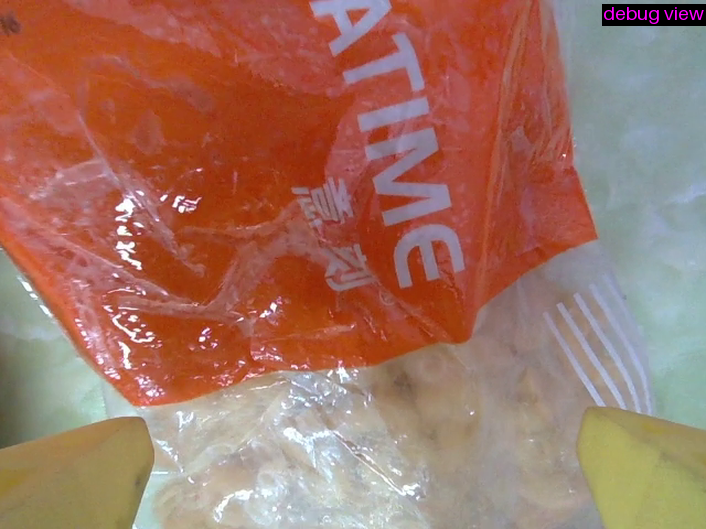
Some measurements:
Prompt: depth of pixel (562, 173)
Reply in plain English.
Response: Measured from the camera, pixel (562, 173) is 13.2 cm away.

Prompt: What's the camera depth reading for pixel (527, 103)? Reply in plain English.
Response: The range from the camera to pixel (527, 103) is 11.0 cm.

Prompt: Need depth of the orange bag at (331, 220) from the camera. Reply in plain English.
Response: The z-distance from the camera to the orange bag at (331, 220) is 9.1 cm.

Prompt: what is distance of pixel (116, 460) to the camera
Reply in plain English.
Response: The estimated depth of pixel (116, 460) from the camera is 8.2 cm.

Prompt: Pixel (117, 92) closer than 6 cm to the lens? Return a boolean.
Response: False

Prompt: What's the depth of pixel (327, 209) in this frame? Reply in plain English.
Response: The camera depth at pixel (327, 209) is 9.0 cm.

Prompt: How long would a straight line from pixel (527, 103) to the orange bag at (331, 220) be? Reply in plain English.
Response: The distance separating pixel (527, 103) and the orange bag at (331, 220) is roughly 6.2 cm.

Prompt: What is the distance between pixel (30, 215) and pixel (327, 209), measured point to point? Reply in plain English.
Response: The vector from pixel (30, 215) to pixel (327, 209) has a length of 6.7 cm.

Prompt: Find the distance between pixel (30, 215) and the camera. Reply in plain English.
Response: The distance between the lens and pixel (30, 215) is 9.5 cm.

